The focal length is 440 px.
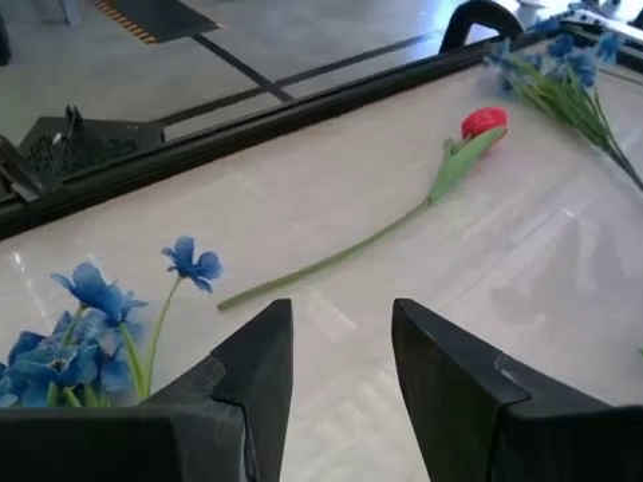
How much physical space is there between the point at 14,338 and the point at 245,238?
0.491 feet

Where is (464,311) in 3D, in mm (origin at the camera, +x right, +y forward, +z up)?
(92, 285, -46)

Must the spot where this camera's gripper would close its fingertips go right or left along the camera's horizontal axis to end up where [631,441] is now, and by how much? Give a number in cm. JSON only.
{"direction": "right", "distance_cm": 2.2}

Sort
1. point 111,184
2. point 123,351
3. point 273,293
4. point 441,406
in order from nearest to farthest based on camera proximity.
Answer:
point 441,406
point 123,351
point 273,293
point 111,184

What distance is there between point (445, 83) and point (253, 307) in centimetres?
38.0

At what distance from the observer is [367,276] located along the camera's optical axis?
0.295m

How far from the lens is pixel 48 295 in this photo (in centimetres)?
25.5

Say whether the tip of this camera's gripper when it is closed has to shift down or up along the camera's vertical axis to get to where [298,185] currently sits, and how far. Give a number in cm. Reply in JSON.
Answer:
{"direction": "up", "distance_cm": 6.5}

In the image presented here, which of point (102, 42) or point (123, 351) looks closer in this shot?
point (123, 351)

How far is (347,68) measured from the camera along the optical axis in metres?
2.195

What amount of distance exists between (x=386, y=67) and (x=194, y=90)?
98.8cm

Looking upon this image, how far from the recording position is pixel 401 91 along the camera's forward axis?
0.484 meters

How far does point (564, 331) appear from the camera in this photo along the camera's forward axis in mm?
284

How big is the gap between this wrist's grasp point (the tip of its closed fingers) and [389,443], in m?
0.141

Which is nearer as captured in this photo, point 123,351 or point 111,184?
point 123,351

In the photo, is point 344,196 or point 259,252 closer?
point 259,252

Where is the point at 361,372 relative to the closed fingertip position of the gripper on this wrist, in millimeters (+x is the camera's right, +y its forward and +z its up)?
(17, 136, -54)

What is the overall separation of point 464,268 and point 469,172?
12.0 centimetres

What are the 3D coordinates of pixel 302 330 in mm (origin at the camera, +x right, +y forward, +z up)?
(-12, 260, -54)

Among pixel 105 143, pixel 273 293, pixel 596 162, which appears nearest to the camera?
pixel 273 293

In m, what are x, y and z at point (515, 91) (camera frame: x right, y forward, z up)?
(0.221, 0.505, 0.171)

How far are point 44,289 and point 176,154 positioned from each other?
5.48 inches

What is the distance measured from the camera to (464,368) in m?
0.070

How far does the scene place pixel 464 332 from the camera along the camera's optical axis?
0.280 feet

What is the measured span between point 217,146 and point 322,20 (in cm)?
255.3

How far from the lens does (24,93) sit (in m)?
1.724

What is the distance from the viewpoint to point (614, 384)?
261 mm
